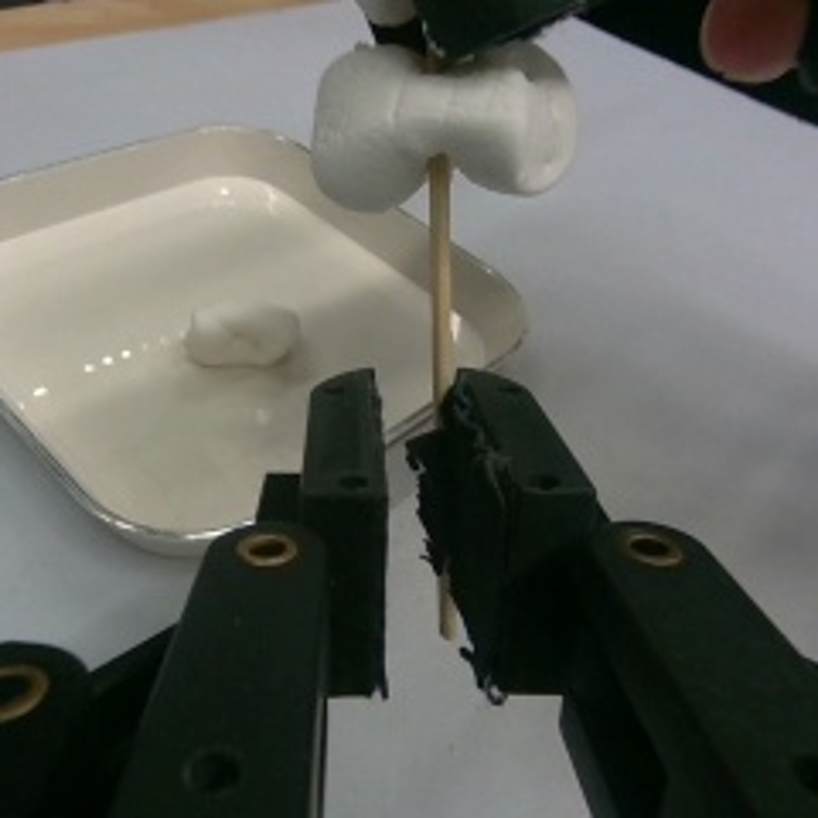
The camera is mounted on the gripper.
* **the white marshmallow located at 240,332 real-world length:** 33 mm
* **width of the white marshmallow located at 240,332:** 18 mm
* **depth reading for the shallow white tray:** 237 mm
